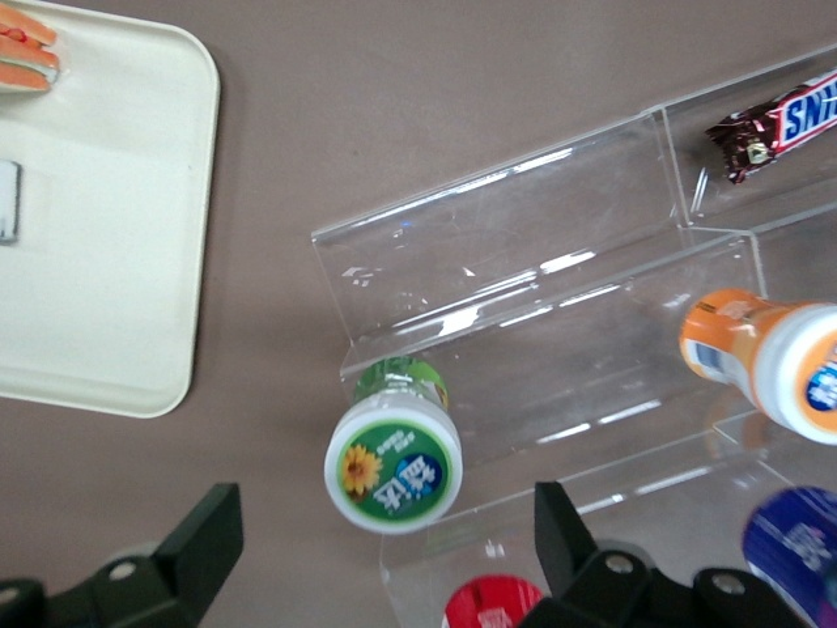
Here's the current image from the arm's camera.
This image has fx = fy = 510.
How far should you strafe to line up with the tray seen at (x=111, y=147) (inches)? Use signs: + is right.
-8.1
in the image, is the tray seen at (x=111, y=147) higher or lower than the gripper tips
higher
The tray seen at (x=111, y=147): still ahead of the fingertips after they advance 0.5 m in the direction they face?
no
